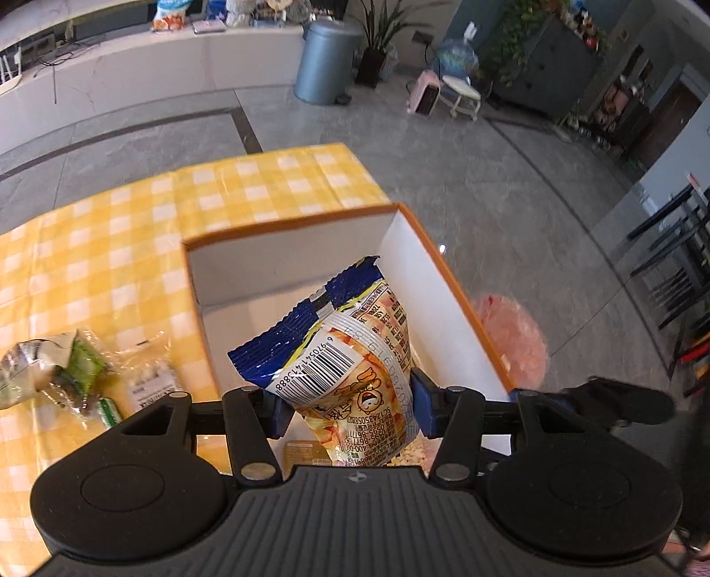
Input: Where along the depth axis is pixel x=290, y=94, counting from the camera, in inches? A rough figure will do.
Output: approx. 53 inches
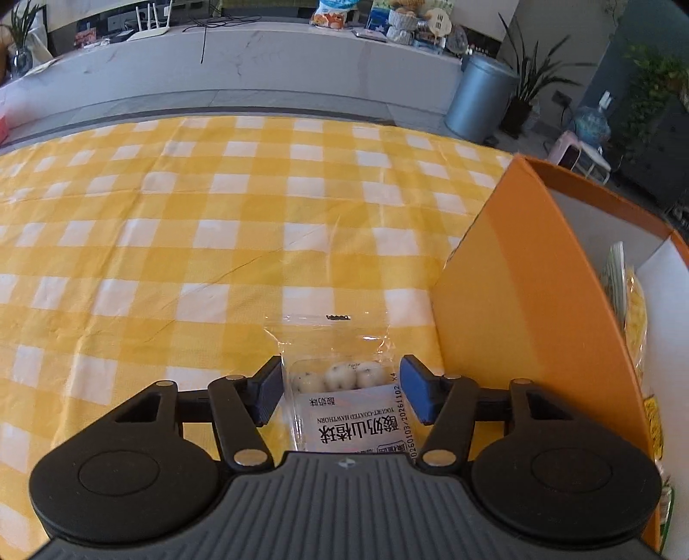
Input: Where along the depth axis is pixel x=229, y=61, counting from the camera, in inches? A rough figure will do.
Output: approx. 42 inches
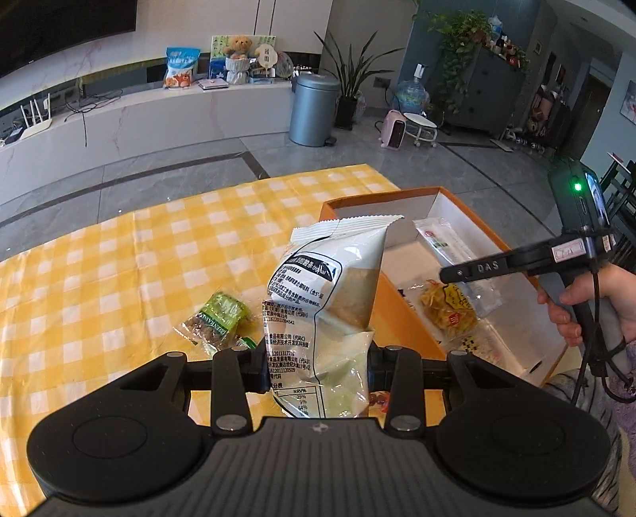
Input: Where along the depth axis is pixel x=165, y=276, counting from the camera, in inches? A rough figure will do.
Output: approx. 14 inches
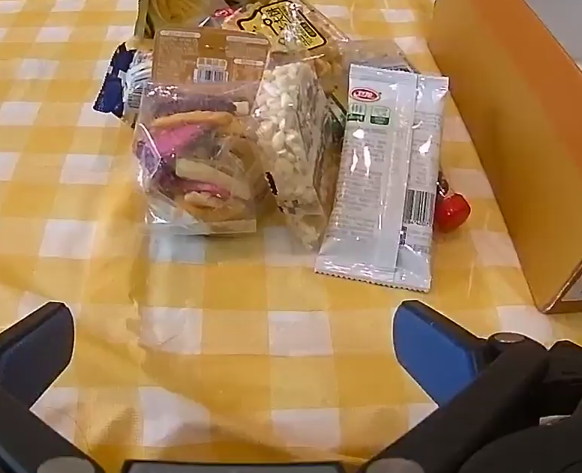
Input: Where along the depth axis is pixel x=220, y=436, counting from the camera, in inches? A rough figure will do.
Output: approx. 9 inches
